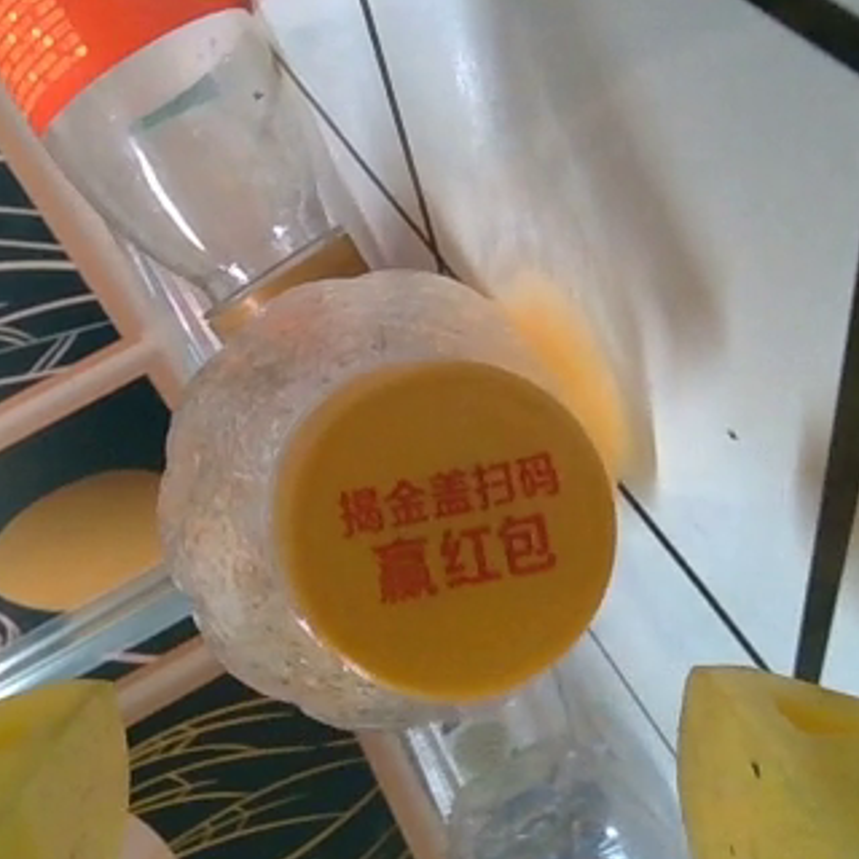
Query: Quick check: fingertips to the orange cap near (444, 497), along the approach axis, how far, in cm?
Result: 0.6cm.
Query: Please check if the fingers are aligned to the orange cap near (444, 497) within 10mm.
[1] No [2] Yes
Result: [1]
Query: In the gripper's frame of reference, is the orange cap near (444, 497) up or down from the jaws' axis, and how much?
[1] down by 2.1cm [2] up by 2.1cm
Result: [2]
